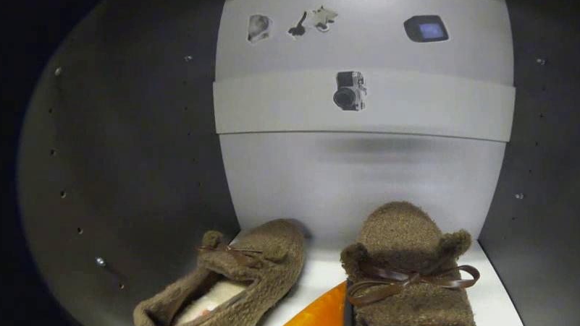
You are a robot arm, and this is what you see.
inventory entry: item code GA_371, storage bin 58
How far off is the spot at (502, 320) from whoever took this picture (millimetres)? Roughly 96 mm
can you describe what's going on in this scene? a pair of fuzzy brown slip-on shoes with bows sits on a white surface, with something orange between them. behind them is a pale panel with a few small pictures on it, including one of a camera. dark walls with small holes stand on both sides.
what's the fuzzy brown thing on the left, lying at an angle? it's a fuzzy brown slip-on shoe, like a slipper or moccasin.
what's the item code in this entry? the item code is GA_371.
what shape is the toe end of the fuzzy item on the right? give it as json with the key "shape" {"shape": "rounded"}
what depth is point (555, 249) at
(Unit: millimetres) Roughly 78 mm
